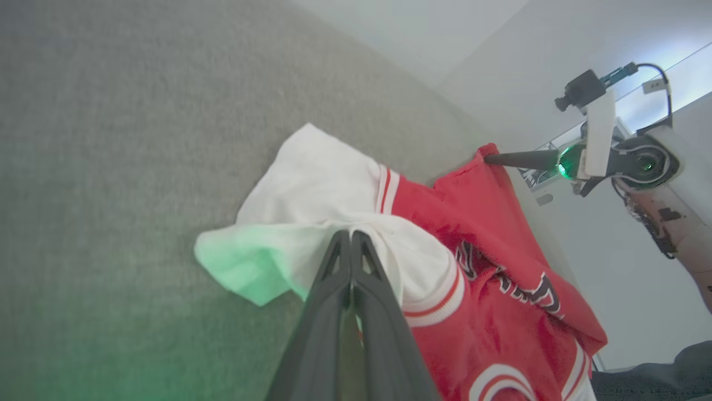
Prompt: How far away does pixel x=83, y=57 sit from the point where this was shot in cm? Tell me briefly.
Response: From the lens, pixel x=83, y=57 is about 10.8 cm away.

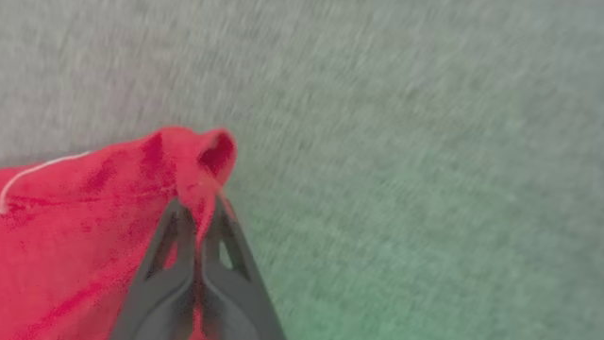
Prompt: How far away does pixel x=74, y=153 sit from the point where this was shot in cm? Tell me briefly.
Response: From the lens, pixel x=74, y=153 is about 11.2 cm away.

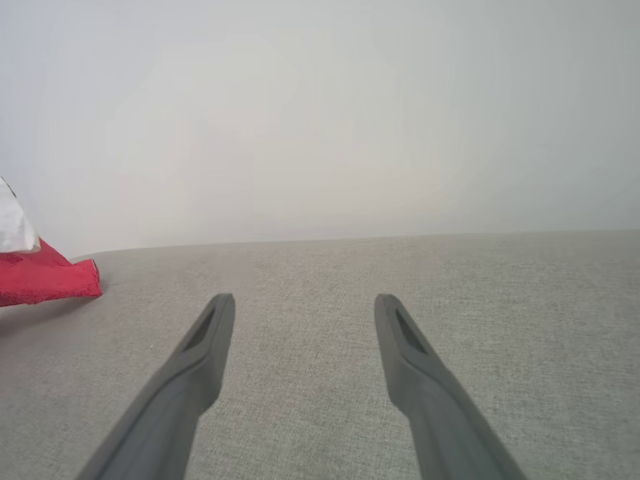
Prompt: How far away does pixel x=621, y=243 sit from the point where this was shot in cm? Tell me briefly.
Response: From the lens, pixel x=621, y=243 is about 26.4 cm away.

